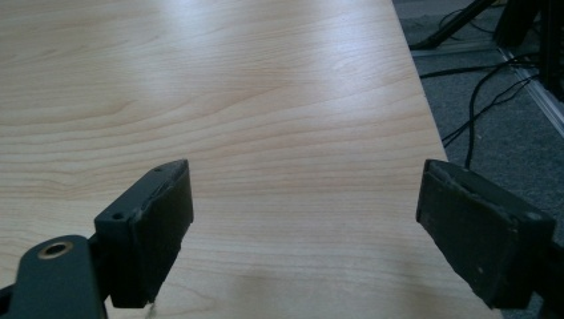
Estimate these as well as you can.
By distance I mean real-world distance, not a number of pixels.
The direct distance between the point at column 354, row 83 and the point at column 161, row 79 works out to 0.149 metres.
Measured point to point, the point at column 309, row 253 and the point at column 546, row 282 are 0.078 metres apart.
In this image, the depth of the point at column 358, row 270 is roughly 0.116 metres.
Along the camera's viewing axis, the point at column 444, row 230 is 0.082 metres out.
Comparing the point at column 546, row 282 with the point at column 245, row 27, the object at greater depth is the point at column 245, row 27.
